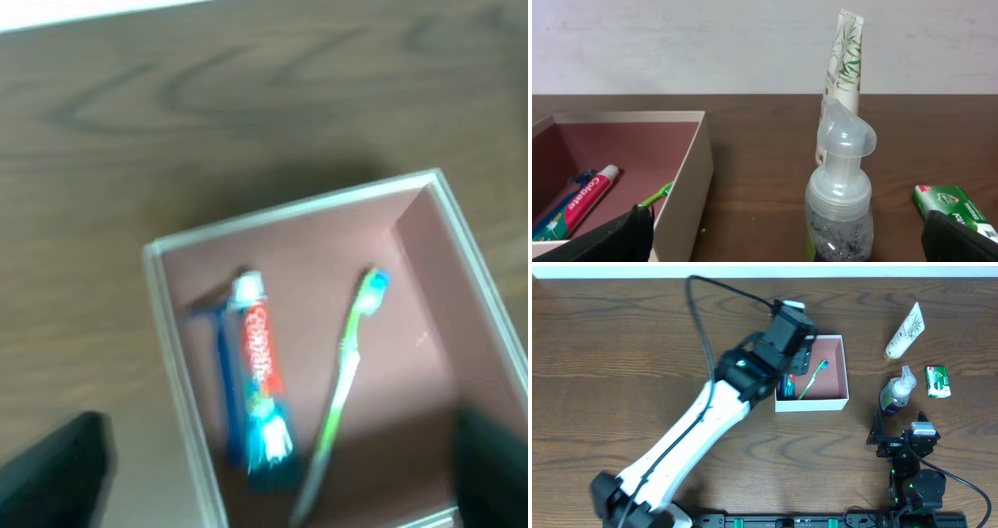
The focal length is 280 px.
Question: left or right to line up w/ the pump bottle near (840, 208)?
Answer: Pretty sure it's right.

Question: Tell me the distance from the viewpoint to the pump bottle near (840, 208). Measure in centimeters.
Answer: About 16.2 cm.

